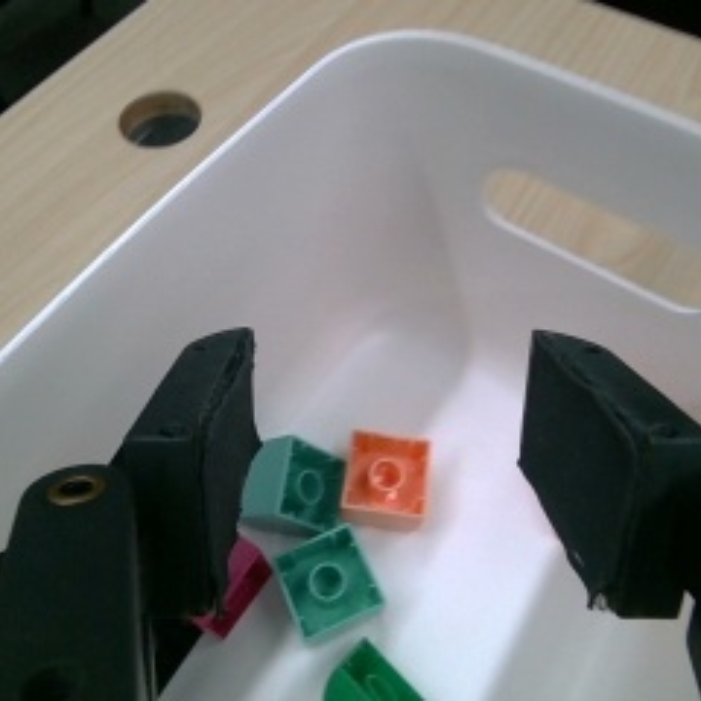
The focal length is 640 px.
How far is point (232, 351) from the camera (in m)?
0.10
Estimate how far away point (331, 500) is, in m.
0.25
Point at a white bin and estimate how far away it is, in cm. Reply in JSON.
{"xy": [331, 240], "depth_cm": 23.2}
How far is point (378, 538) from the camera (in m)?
0.25
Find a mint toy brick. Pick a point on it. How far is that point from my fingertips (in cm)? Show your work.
Where the fingertips would meet: pixel (392, 393), depth ≈ 11.4 cm
Mint toy brick: pixel (331, 591), depth ≈ 22.6 cm
Ahead = object depth − fingertip depth = 22.6 − 11.4 = 11.2 cm
Right of the fingertips ≈ -1.2 cm
Down from the fingertips ≈ 7.8 cm
Straight-line distance = √(ahead² + right² + down²) = √(11.2² + (-1.2)² + 7.8²) = 13.7 cm
